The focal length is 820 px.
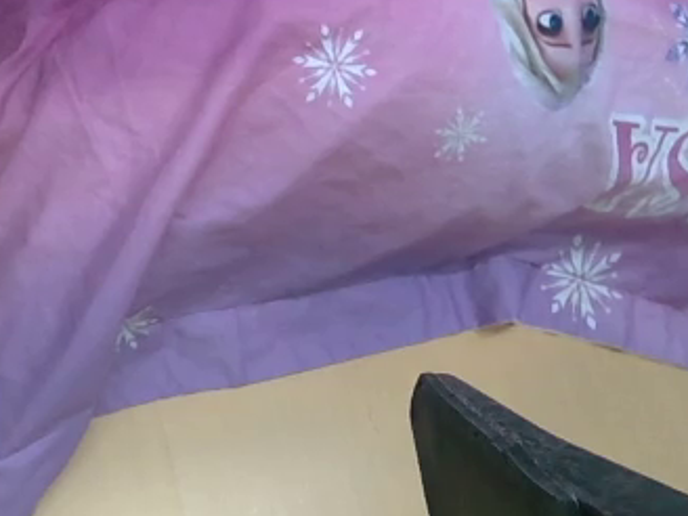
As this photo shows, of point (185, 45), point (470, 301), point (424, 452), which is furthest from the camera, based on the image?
point (470, 301)

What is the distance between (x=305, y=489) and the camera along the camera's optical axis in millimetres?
485

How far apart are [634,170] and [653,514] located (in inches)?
20.59

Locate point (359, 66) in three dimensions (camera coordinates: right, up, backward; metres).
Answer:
(0.007, 0.099, -0.436)

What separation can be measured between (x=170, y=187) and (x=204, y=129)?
33 mm

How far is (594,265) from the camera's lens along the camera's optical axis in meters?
0.67

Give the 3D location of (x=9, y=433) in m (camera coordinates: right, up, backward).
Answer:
(-0.163, -0.086, -0.380)

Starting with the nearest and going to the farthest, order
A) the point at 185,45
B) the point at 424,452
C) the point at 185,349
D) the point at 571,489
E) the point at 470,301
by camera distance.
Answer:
the point at 571,489, the point at 424,452, the point at 185,45, the point at 185,349, the point at 470,301

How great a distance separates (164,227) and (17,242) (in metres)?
0.07

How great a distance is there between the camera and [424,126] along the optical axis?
46.9 cm

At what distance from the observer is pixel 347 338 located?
0.55m

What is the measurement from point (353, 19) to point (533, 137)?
144mm

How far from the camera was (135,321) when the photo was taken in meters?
0.46

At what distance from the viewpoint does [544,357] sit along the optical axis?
0.62 m

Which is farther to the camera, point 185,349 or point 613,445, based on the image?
point 613,445

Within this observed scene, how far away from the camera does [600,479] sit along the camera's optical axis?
0.315 ft

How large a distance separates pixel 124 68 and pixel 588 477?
34.9 centimetres

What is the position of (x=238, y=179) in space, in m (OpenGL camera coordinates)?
(-0.055, 0.040, -0.422)

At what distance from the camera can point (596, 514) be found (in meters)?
0.09

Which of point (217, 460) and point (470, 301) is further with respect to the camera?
point (470, 301)

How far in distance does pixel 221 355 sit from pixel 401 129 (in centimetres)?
17.1

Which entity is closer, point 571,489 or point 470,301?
point 571,489

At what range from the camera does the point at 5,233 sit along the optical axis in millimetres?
396
